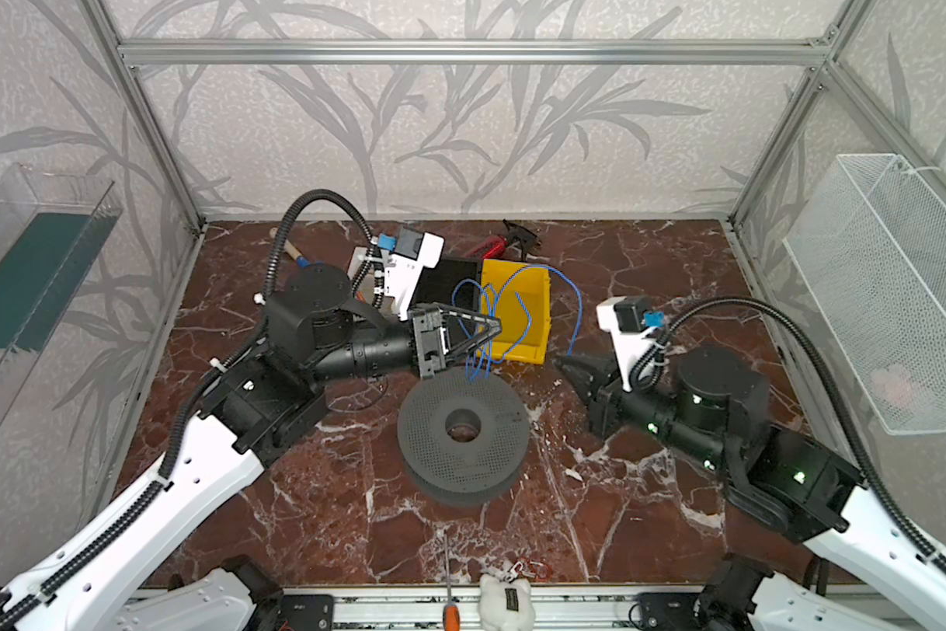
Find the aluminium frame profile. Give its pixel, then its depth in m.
(133, 54), 0.957 m
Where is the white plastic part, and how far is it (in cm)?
(506, 606), 73.5 cm
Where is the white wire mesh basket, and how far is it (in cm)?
(940, 328), 63.3 cm
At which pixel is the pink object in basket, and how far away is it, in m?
(888, 382), 0.749 m
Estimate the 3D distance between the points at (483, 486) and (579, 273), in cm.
51.9
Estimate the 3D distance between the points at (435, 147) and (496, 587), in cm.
77.6
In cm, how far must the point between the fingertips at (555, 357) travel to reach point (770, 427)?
22.7
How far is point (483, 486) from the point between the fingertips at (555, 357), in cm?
25.4
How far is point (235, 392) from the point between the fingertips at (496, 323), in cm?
26.2
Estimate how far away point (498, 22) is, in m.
0.956
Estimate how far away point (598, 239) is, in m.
1.208
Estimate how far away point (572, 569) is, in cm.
80.1
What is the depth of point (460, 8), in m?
0.936
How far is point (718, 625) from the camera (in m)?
0.660
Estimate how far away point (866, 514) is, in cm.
46.6
